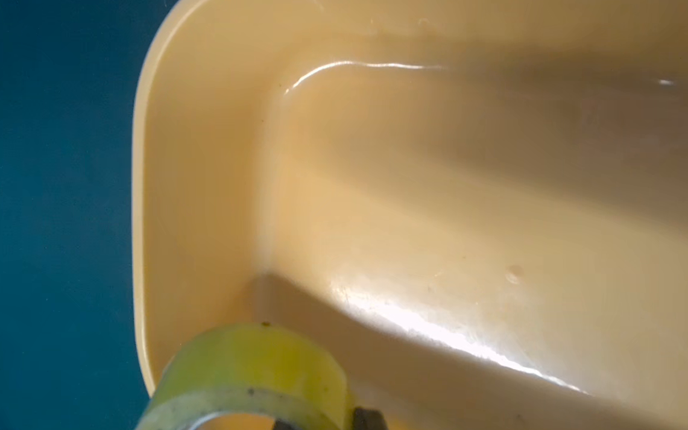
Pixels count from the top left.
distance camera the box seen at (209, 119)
14 cm

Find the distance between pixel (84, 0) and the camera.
22 cm

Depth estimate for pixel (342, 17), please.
13 cm

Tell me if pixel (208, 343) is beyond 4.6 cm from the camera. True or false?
true

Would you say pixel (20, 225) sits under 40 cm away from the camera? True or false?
true

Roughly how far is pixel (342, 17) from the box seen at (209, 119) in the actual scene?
6 cm

